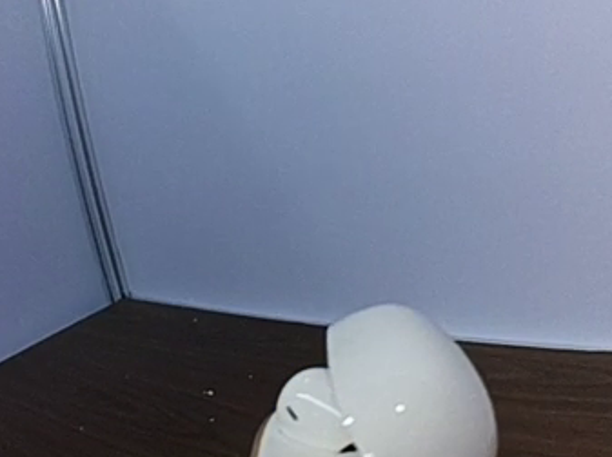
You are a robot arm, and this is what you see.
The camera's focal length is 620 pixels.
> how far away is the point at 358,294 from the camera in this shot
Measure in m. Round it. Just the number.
0.74
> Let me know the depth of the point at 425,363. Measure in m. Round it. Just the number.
0.07
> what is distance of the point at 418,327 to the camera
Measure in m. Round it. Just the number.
0.08
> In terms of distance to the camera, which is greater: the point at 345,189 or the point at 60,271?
point at 60,271
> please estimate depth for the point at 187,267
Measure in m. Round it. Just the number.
0.91
